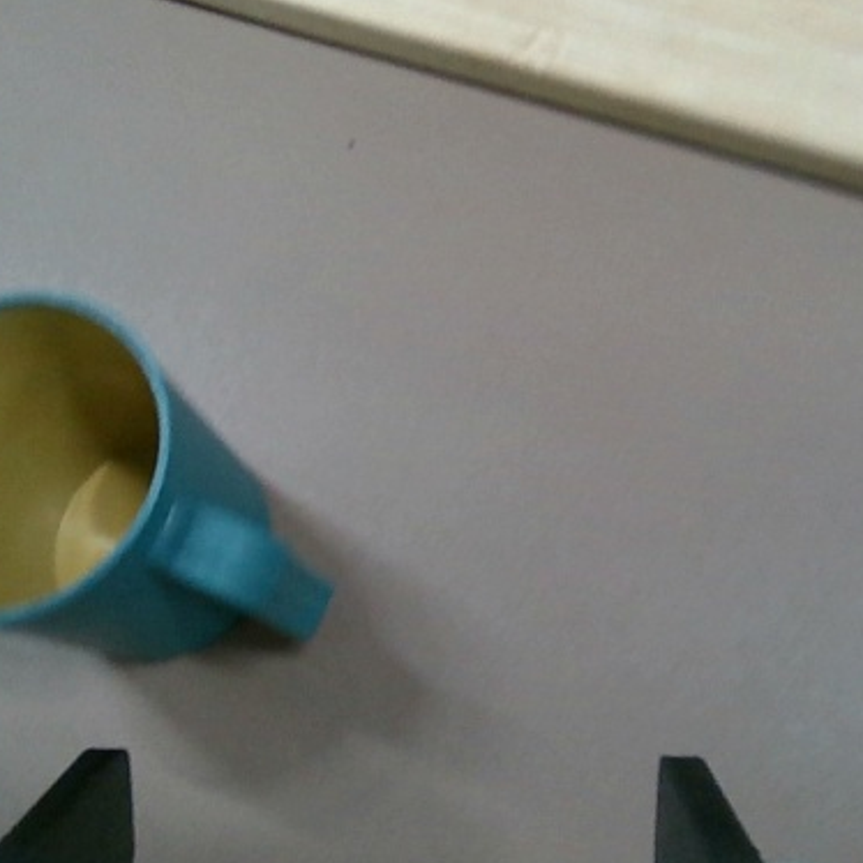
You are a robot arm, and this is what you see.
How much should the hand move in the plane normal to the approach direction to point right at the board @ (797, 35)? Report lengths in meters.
right: 0.135 meters, then up: 0.204 meters
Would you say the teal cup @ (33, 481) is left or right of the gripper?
left
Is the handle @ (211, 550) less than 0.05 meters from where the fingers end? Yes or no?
no
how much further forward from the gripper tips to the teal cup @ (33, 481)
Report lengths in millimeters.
113 millimeters
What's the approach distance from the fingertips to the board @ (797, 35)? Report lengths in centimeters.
17.6 centimeters
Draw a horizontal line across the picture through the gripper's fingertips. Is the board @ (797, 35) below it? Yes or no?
no
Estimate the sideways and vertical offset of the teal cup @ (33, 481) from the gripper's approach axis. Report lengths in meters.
left: 0.118 meters, then up: 0.048 meters
